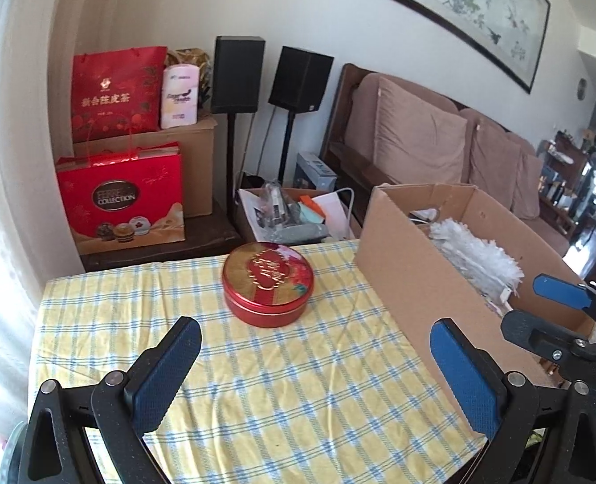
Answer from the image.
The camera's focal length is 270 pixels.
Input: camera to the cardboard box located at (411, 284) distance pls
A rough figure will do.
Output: 317 mm
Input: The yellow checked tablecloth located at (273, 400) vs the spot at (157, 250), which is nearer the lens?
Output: the yellow checked tablecloth located at (273, 400)
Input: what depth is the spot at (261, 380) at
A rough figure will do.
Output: 265 mm
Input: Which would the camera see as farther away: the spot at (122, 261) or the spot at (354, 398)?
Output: the spot at (122, 261)
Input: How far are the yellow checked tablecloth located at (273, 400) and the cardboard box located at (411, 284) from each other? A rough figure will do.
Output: 211 mm
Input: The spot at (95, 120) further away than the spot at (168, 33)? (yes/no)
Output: no
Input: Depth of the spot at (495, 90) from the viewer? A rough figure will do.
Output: 1254 mm
